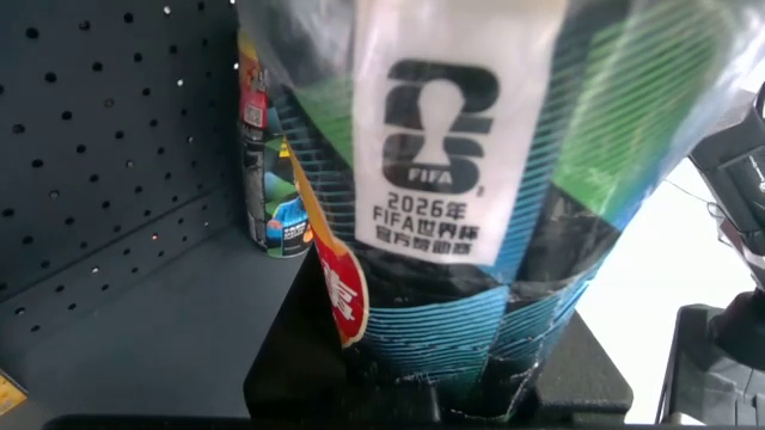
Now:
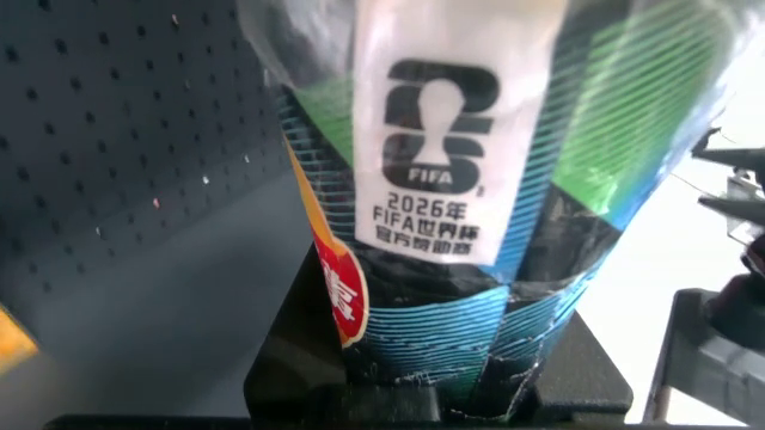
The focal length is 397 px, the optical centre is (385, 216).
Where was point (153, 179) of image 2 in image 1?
[149, 209]
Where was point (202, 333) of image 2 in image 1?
[202, 373]
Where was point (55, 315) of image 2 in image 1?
[43, 358]
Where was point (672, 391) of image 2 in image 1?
[682, 416]
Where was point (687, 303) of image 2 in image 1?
[693, 321]
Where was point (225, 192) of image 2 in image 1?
[224, 218]
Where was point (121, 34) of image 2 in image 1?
[116, 61]
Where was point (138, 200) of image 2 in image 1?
[132, 229]
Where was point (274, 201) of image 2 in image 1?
hidden
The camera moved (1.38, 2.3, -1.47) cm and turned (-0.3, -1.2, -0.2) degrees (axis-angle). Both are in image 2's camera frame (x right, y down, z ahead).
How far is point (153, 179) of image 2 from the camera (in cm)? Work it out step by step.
Match in image 1: (149, 209)
Lens distortion: small
Without the rotation = (149, 209) rotated by (0.3, 1.2, 0.2) degrees = (160, 206)
Shift in y = 206 − 179 = 27 px
Pixels from centre = 206 − 216 = -10 px
Depth = (focal length × move down − pixels from centre × move ahead) ÷ shift = (397 × 2.3 − (-10) × (-1.47)) ÷ 27 = (913.1 − 14.7) ÷ 27 = 898.4 ÷ 27 = 33.3 cm
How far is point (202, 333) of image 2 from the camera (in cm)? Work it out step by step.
Match in image 1: (202, 373)
Lens distortion: small
Without the rotation = (202, 373) rotated by (0.3, 1.2, 0.2) degrees = (212, 369)
Shift in y = 369 − 333 = 36 px
Pixels from centre = 369 − 216 = 153 px
Depth = (focal length × move down − pixels from centre × move ahead) ÷ shift = (397 × 2.3 − 153 × (-1.47)) ÷ 36 = (913.1 − (-224.91)) ÷ 36 = 1138.01 ÷ 36 = 31.6 cm
